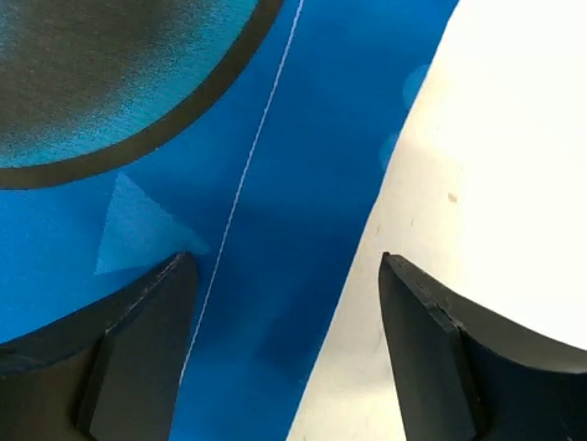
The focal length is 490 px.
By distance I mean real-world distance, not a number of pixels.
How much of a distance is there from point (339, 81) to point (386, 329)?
2.92 inches

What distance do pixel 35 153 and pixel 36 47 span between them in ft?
0.09

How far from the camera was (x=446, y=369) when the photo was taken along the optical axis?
88 millimetres

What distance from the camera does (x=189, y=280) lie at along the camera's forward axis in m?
0.14

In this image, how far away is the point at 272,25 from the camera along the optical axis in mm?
135

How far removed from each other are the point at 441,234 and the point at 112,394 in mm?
122

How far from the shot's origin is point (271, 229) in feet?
0.51

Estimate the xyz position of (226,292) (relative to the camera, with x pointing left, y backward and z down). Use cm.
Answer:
(2.1, -15.8, 2.3)

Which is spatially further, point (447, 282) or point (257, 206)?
point (447, 282)

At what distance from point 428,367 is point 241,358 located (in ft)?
0.27

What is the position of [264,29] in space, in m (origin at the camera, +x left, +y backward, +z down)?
(0.008, -0.135, -0.054)

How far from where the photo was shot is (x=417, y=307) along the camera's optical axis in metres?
0.11

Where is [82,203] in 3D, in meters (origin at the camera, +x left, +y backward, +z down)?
(0.060, -0.138, -0.005)

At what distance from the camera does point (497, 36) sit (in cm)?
15.4

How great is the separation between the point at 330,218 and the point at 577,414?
4.38 inches

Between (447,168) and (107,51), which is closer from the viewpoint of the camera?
(107,51)

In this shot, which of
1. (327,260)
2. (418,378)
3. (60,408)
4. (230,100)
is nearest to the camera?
(60,408)

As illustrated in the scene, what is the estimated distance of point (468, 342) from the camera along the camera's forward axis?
8.1 centimetres

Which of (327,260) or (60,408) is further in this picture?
(327,260)

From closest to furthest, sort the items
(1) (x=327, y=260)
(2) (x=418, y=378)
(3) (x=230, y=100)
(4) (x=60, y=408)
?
1. (4) (x=60, y=408)
2. (2) (x=418, y=378)
3. (3) (x=230, y=100)
4. (1) (x=327, y=260)

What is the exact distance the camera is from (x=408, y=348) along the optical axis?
11.6cm

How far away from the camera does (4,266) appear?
13.8 centimetres

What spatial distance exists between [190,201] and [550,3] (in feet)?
0.43
